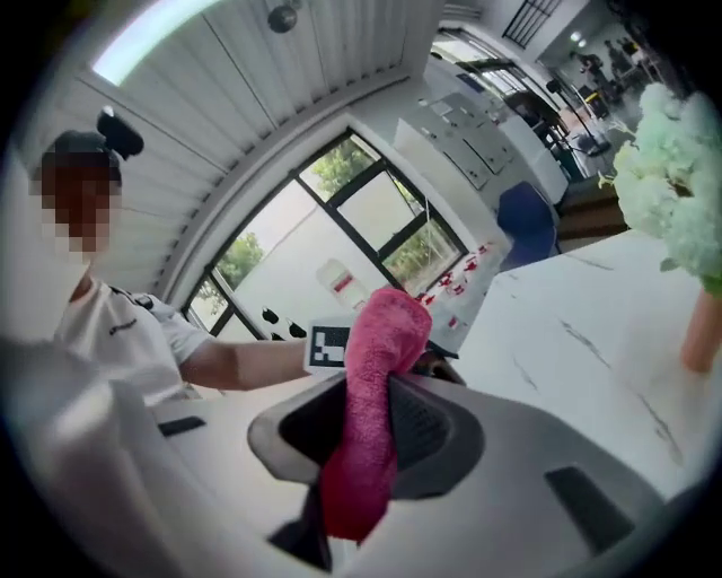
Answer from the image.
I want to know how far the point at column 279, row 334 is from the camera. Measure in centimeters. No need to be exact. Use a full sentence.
From where the picture was taken, the point at column 279, row 334 is about 203cm away.
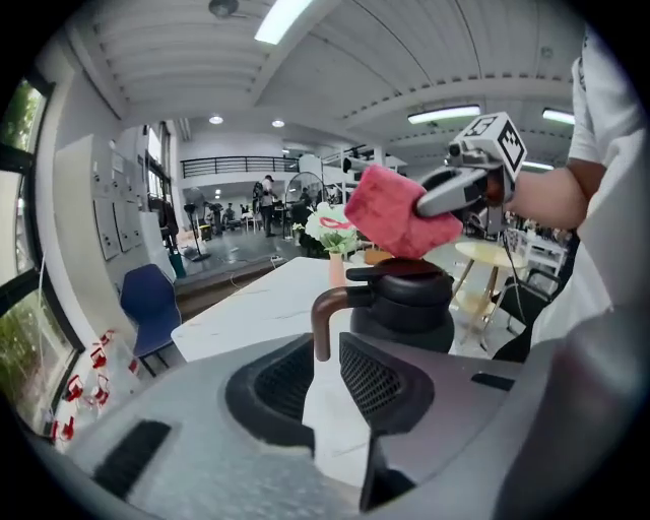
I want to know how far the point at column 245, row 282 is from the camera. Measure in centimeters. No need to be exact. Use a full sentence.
From where the picture was taken, the point at column 245, row 282 is about 205cm away.
